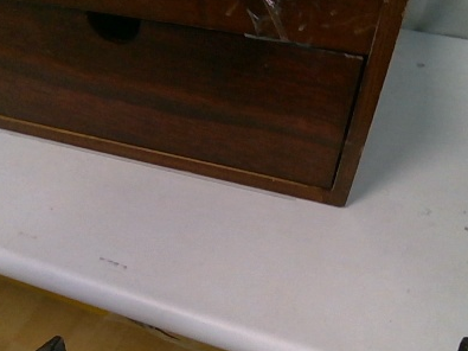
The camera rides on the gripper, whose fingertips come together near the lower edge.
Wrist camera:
Input: Looking at the image, how far left or right of the fingertips is the drawer near (257,107)? A rough figure will do.
Output: 2cm right
